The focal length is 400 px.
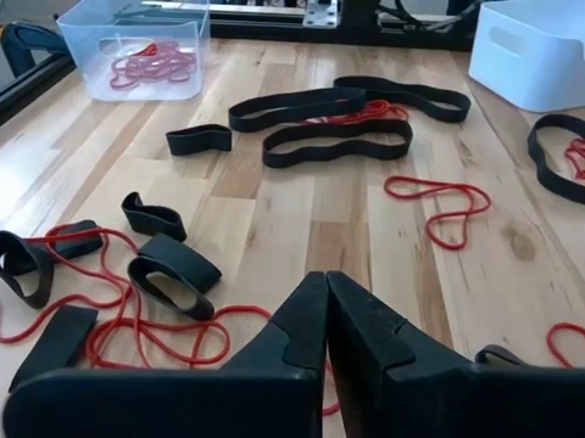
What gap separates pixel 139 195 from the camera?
0.288 meters

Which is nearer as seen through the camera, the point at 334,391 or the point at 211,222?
the point at 334,391

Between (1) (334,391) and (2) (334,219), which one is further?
(2) (334,219)

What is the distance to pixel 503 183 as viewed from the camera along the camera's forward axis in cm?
33.6

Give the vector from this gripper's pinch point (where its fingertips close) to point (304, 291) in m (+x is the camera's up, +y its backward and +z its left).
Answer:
(0.003, 0.020, 0.008)

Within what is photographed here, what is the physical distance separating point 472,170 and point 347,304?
31.2cm

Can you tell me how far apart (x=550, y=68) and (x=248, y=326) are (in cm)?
39.5

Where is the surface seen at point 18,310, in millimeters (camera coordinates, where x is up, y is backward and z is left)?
(-55, -232, 163)

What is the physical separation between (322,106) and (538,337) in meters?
0.281

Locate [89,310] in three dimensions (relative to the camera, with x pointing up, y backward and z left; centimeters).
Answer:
(-5.2, -22.2, 11.5)

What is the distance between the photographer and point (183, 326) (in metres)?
0.226

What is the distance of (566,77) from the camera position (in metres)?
0.400

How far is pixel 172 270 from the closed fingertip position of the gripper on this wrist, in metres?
0.151

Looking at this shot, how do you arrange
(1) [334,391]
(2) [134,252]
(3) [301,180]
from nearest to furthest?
(1) [334,391], (2) [134,252], (3) [301,180]

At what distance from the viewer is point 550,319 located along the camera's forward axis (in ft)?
0.770

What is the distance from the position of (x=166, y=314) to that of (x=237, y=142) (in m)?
0.196

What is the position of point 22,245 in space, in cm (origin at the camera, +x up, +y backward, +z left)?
(-1.6, -23.8, 16.4)

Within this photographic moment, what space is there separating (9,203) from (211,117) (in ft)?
0.651

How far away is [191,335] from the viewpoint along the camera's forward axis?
0.222 metres

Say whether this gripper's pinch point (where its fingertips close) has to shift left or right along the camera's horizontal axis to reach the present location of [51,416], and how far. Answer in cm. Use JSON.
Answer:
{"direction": "left", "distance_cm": 3.2}

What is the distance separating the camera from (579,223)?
11.82 inches

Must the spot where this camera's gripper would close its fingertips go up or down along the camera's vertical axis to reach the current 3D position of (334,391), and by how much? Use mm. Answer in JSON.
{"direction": "down", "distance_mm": 68}

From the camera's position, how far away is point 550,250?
0.279m

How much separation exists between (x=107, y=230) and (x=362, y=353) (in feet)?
0.812

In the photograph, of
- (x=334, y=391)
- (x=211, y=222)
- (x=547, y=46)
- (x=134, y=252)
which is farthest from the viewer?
(x=547, y=46)

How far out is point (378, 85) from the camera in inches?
18.14

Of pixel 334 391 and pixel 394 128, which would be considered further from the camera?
pixel 394 128
